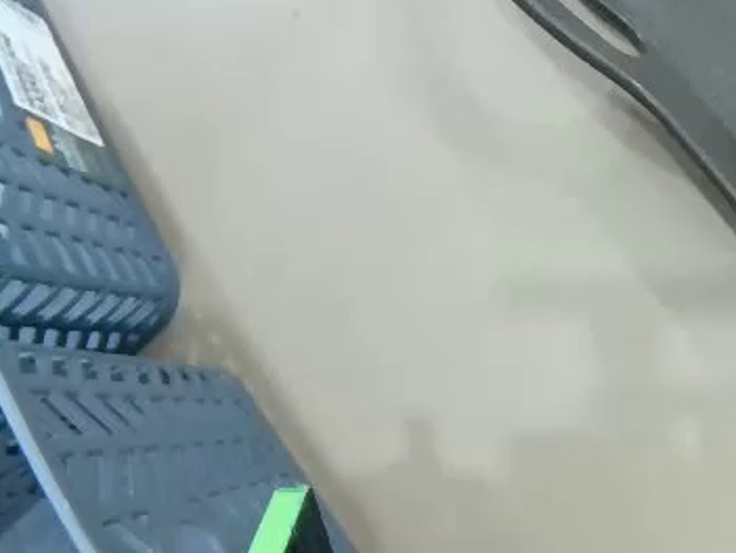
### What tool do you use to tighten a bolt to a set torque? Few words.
A torque wrench

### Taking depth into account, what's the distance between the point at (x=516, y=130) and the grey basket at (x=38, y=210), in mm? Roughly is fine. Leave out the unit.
158

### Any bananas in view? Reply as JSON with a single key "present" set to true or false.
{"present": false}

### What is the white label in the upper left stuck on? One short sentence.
The white label is on a blue-grey plastic basket.

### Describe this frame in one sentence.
Blue-grey plastic baskets with slotted sides sit along the left of a plain beige surface, with a dark grey object with a slot-like opening at top right and a bright green tip at the bottom.

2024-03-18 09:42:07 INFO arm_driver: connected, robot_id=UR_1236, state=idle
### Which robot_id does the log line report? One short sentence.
The robot_id is UR_1236.

